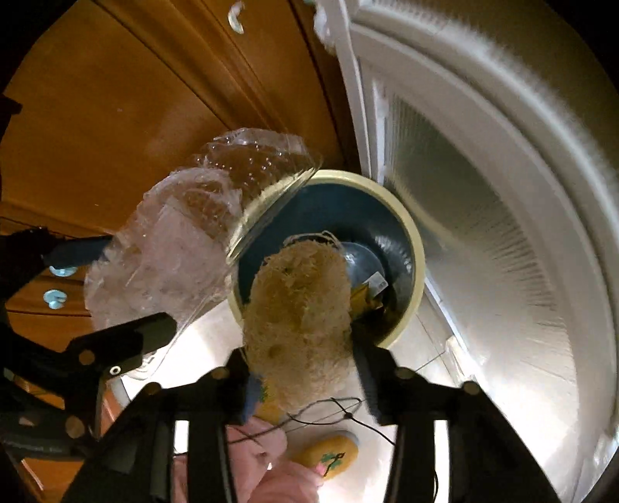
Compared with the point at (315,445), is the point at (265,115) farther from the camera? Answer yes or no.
no

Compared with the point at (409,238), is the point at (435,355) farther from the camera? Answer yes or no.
yes

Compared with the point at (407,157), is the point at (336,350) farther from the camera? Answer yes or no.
no

